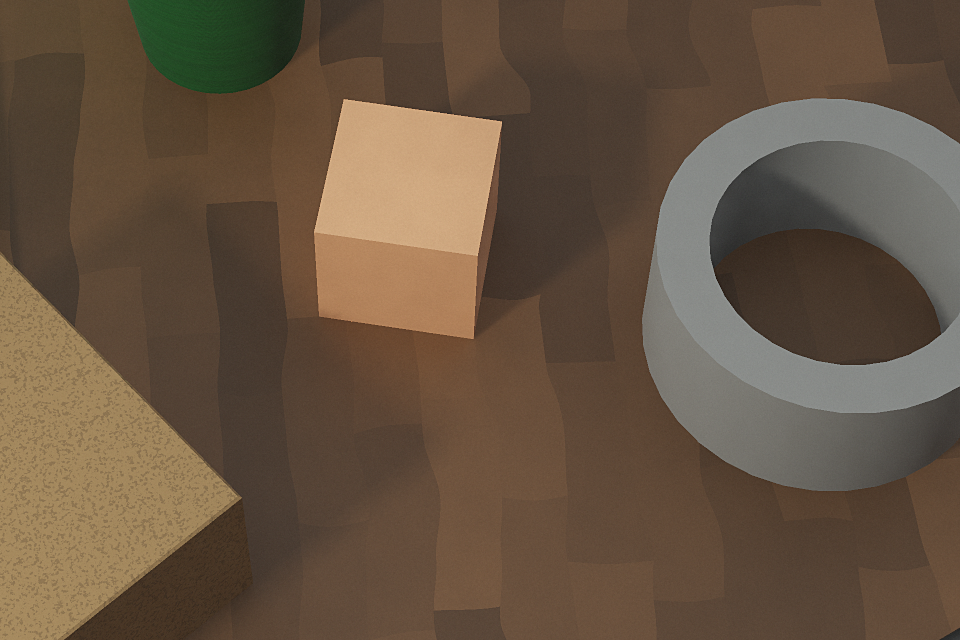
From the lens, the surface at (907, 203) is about 726 millimeters away.
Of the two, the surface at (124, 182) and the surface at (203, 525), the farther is the surface at (124, 182).
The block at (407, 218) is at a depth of 697 millimeters.
